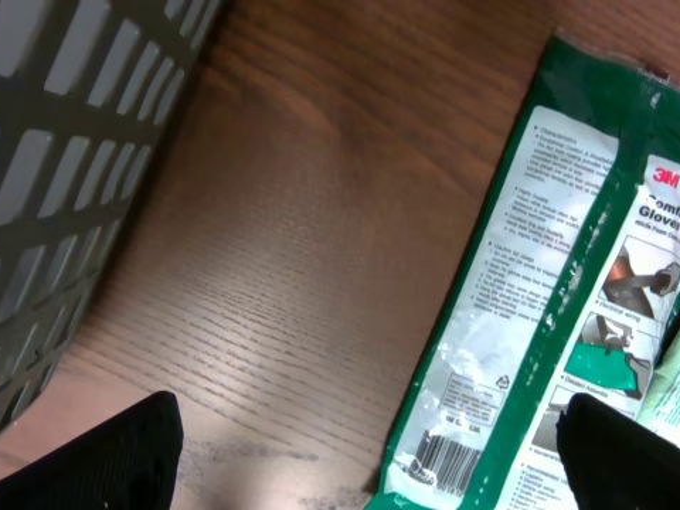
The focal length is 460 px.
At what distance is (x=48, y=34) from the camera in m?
0.102

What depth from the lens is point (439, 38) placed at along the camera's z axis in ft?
0.823

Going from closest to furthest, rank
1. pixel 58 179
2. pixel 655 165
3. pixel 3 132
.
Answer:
pixel 3 132
pixel 58 179
pixel 655 165

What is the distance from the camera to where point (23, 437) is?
279mm

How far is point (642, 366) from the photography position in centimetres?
25.5

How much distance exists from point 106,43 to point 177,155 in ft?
0.441

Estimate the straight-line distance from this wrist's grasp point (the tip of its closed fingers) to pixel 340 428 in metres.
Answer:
0.199

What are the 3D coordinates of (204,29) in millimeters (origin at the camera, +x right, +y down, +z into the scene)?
(-59, -100, 206)

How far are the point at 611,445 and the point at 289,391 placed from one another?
22.2cm

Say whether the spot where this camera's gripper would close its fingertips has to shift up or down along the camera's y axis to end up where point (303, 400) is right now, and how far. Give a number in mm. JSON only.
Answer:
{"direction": "down", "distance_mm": 53}

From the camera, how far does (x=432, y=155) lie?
25.9 centimetres

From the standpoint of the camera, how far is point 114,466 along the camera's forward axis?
7.5cm

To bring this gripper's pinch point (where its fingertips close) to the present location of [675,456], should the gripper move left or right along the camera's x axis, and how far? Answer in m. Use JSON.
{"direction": "right", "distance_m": 0.044}

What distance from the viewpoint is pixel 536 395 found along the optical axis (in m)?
0.262

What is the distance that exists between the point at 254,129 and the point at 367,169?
6.6cm

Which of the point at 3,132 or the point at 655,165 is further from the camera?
the point at 655,165

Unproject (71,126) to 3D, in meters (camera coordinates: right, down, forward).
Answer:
(-0.074, -0.035, 0.131)

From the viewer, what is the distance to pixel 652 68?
9.99 inches

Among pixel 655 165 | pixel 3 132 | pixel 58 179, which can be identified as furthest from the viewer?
pixel 655 165

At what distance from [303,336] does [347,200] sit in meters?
0.083

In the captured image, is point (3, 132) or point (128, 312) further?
point (128, 312)

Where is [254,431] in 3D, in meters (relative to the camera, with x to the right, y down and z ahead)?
(-0.051, 0.106, 0.280)

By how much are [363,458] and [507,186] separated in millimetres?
185

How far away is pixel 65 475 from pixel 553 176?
253 millimetres

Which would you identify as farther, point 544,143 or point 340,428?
point 340,428

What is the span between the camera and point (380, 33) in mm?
250

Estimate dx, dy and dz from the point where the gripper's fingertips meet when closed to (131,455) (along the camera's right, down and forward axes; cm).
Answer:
(-4.0, 0.0, -1.6)
